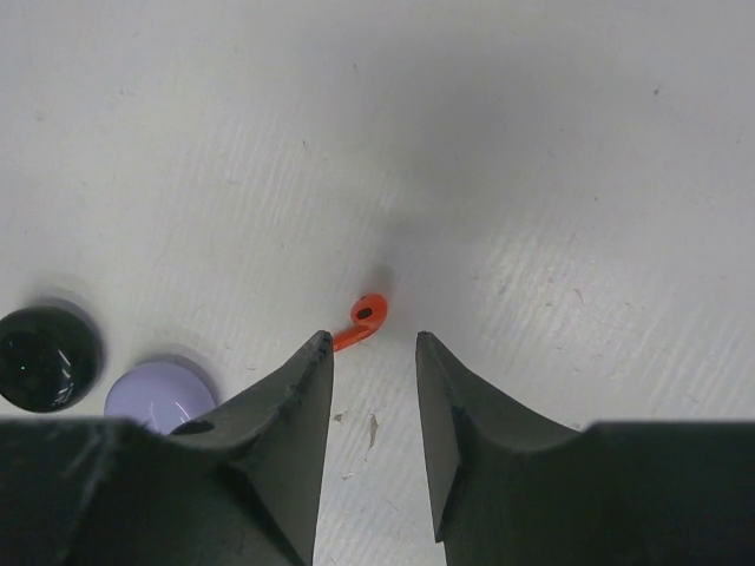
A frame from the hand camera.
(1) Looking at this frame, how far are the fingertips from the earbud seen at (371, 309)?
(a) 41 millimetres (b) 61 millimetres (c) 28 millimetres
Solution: a
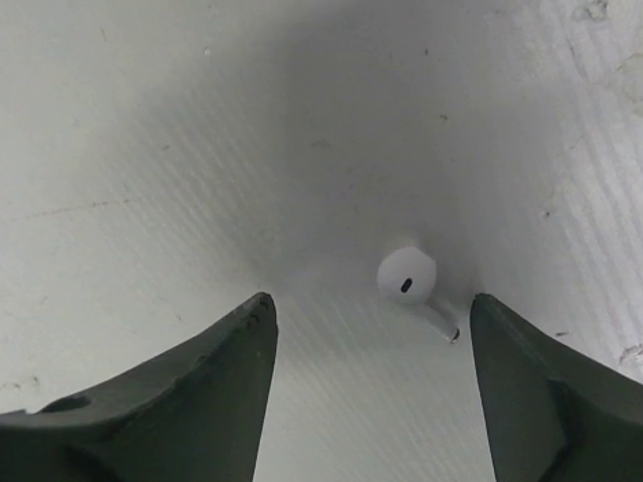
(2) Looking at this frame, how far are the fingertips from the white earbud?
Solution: 14 millimetres
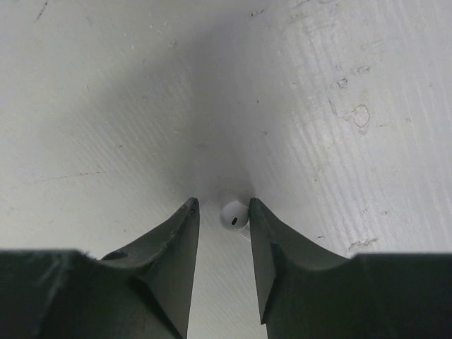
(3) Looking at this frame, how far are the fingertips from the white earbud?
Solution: 10 millimetres
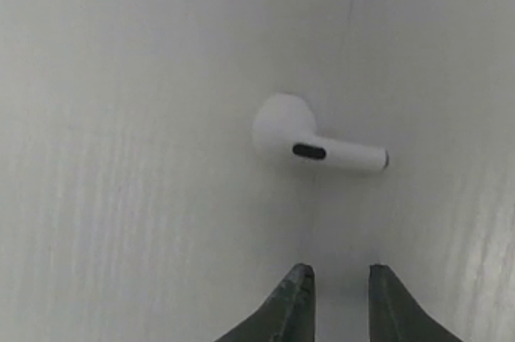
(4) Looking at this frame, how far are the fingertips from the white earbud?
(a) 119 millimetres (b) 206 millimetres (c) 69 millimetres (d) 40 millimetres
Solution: d
